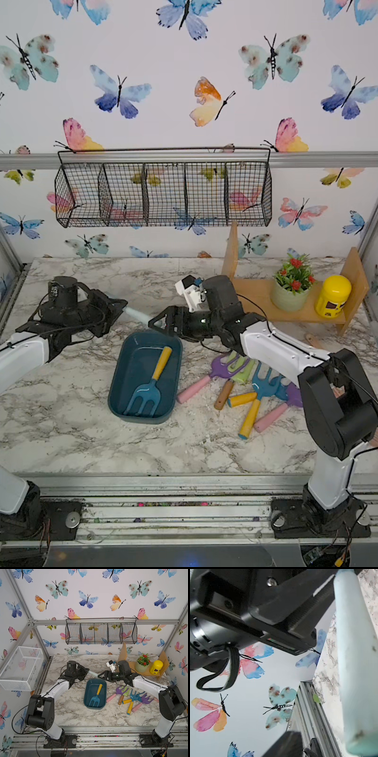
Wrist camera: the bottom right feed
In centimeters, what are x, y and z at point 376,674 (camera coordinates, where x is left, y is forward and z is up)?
(-3.9, 8.9, -0.6)

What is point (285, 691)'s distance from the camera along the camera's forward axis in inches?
30.48

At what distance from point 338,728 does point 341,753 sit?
0.152 feet

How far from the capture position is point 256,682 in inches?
29.32

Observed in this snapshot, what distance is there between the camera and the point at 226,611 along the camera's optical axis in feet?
0.50

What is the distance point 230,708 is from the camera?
766 millimetres

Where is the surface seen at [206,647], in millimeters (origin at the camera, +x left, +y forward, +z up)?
(55, 202, 13)

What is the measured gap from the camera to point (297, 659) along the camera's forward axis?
728mm

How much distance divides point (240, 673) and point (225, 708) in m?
0.11

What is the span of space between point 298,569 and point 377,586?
0.951ft

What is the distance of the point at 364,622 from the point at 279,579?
7.3cm

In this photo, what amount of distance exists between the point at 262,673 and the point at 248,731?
0.19 m

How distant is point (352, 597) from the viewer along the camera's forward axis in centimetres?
11.6

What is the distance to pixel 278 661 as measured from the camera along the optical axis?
28.46 inches

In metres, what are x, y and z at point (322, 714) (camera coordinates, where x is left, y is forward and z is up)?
(-0.103, 0.588, -0.124)

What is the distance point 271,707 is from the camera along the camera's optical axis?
0.79 m

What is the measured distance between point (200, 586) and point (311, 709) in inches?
21.41

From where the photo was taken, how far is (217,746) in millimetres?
813
